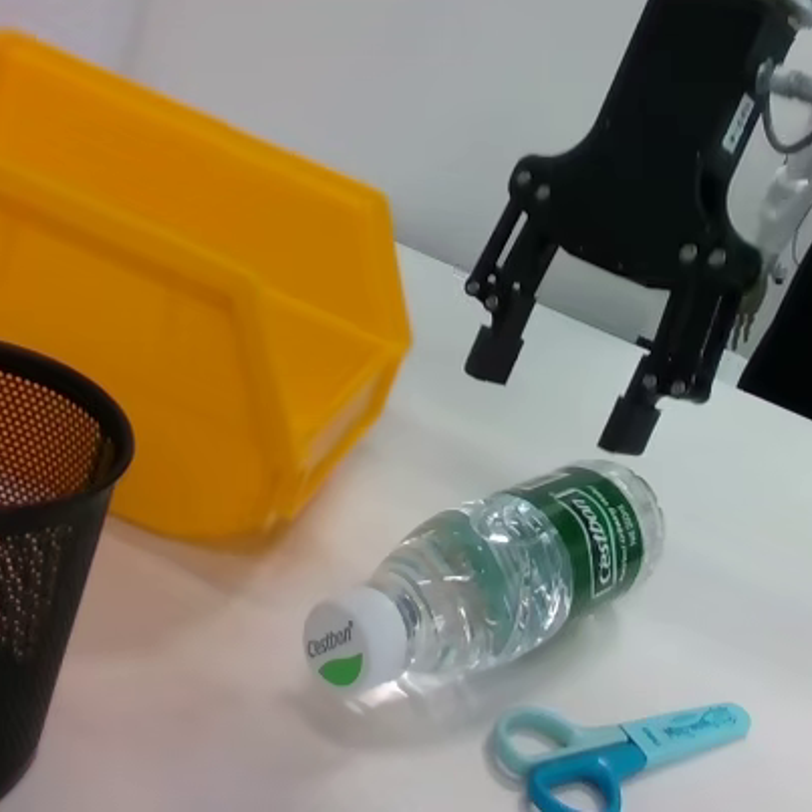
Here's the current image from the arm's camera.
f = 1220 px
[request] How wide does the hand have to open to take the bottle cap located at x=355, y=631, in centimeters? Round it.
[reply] approximately 3cm
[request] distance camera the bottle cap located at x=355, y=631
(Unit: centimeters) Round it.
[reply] approximately 39cm
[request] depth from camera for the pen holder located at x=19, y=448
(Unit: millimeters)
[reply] approximately 350mm
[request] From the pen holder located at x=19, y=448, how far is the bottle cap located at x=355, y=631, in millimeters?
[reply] approximately 116mm
